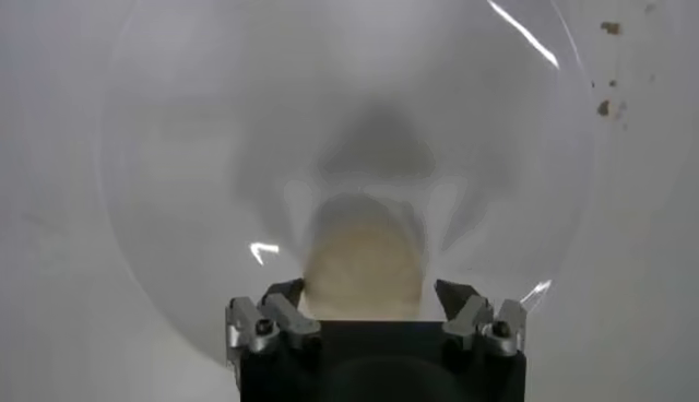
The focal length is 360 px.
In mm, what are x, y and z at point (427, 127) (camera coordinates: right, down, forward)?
(51, -52, 248)

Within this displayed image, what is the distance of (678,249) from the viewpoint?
0.271 meters

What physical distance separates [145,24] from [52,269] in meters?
0.173

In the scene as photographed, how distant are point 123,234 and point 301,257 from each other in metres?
0.120

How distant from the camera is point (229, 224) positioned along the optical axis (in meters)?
0.243

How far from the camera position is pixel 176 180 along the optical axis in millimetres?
235

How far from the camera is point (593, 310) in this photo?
0.889 feet

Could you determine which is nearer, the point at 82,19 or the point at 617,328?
the point at 82,19

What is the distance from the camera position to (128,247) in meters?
0.238

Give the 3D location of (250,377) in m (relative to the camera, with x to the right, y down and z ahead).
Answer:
(-0.037, 0.063, 0.127)

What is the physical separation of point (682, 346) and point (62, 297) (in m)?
0.461

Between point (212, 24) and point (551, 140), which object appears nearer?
point (212, 24)

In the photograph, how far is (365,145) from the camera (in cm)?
24.6

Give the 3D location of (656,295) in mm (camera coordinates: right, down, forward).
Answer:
(234, 72, 274)

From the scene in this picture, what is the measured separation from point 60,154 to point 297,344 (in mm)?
211

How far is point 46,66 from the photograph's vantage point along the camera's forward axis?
0.227m

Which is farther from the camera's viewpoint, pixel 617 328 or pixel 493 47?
pixel 617 328

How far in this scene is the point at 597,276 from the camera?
0.881ft

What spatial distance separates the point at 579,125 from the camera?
0.254m

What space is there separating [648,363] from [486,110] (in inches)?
9.38

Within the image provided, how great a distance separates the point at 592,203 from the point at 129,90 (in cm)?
32.6
